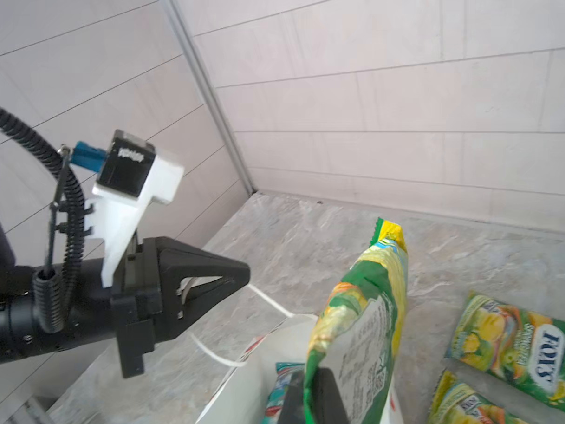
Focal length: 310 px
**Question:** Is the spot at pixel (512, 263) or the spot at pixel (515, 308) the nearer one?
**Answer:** the spot at pixel (515, 308)

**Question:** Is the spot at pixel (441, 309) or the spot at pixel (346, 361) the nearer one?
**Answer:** the spot at pixel (346, 361)

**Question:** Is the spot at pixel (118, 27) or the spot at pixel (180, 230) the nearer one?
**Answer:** the spot at pixel (118, 27)

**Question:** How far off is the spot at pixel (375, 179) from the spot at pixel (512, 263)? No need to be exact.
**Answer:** about 14 in

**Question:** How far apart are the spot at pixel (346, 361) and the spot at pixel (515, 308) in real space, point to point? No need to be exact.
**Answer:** about 21 in

